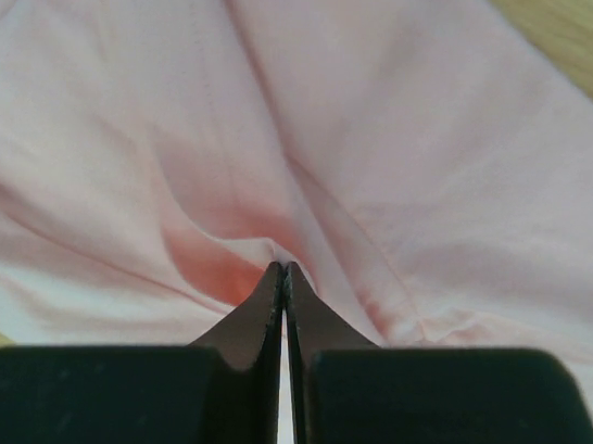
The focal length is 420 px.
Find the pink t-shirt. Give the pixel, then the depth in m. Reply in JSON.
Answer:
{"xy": [401, 122], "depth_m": 0.159}

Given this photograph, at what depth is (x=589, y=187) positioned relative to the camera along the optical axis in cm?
16.9

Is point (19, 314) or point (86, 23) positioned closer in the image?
point (86, 23)

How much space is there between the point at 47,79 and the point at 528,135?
0.18 metres

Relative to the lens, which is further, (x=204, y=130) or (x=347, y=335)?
(x=204, y=130)

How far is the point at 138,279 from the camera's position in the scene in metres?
0.18

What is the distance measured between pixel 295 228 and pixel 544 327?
124 mm

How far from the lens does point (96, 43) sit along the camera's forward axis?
146 mm

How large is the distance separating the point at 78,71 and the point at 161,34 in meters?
0.04

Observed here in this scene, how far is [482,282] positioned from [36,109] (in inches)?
7.63

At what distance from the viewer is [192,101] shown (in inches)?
5.90

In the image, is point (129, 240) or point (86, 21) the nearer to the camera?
point (86, 21)

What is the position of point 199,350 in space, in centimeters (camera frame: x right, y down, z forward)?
(-0.8, 1.1, 3.5)

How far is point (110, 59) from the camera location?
14.6 cm

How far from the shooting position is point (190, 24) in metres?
0.14

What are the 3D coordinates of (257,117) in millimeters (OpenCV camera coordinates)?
(-14, -38, 153)

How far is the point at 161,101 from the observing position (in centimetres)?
15.0

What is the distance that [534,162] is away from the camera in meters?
0.16
